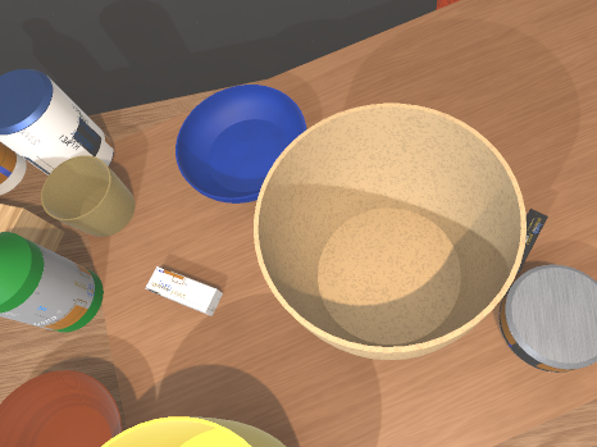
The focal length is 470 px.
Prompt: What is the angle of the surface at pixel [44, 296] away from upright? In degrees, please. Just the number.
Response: 0

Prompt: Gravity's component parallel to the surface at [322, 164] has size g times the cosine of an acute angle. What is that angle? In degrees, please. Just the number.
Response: 5

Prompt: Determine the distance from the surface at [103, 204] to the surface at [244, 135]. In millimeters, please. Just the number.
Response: 161

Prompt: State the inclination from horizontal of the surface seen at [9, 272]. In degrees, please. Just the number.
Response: 55

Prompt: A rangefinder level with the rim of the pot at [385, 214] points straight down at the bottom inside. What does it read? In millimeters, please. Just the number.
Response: 133

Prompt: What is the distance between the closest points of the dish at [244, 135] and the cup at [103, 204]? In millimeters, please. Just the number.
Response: 60

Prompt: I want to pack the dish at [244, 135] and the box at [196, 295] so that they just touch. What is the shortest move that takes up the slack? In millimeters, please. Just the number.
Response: 80

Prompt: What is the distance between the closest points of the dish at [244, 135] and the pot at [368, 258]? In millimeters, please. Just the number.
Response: 50

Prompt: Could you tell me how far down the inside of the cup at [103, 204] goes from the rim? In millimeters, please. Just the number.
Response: 51

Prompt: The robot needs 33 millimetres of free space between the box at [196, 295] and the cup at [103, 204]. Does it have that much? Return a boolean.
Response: true

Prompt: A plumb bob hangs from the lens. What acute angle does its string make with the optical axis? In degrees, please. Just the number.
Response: 26

